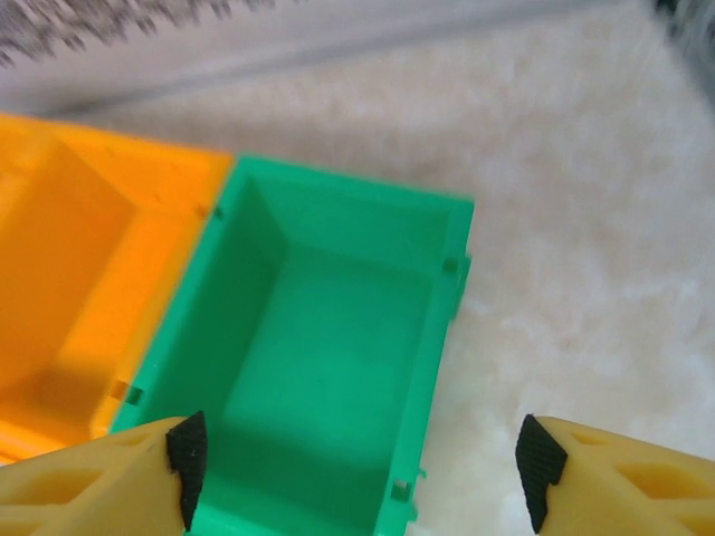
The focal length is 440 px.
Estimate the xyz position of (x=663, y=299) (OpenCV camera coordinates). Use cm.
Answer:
(17.3, 1.5, 24.7)

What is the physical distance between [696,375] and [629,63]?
0.733 feet

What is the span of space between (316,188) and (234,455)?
15.3 centimetres

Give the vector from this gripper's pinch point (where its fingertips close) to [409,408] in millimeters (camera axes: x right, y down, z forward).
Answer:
(19, 16, 73)

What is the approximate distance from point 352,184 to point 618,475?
0.544 ft

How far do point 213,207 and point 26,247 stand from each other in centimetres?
12.0

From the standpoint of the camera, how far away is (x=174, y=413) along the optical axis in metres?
0.203

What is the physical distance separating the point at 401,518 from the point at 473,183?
21.0 cm

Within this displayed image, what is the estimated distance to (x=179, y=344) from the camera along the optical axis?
0.193m

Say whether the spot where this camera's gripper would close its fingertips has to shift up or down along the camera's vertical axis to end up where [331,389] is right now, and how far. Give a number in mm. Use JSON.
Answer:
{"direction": "down", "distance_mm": 31}

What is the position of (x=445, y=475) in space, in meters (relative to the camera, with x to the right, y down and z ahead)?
(0.045, 0.105, 0.227)

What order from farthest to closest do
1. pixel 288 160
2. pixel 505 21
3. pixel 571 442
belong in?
pixel 505 21, pixel 288 160, pixel 571 442

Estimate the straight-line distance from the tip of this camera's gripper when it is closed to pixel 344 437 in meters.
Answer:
0.156

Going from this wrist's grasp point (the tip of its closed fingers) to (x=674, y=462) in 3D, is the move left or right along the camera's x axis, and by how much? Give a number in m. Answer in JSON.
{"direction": "right", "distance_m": 0.049}

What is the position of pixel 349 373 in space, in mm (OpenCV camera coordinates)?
(-5, 58, 252)

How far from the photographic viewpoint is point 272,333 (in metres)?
0.267

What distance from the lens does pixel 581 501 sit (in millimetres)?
68

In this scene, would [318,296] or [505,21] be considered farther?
[505,21]

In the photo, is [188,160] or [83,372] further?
[83,372]

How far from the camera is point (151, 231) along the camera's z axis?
0.999 feet

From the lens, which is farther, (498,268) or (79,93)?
(79,93)

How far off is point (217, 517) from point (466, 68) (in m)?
0.330

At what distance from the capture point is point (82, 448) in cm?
7.5

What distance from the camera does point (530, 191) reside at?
28.4 centimetres

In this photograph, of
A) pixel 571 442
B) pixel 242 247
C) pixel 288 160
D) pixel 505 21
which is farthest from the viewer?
pixel 505 21

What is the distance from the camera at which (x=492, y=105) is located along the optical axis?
31.4 centimetres

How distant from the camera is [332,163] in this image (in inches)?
12.27
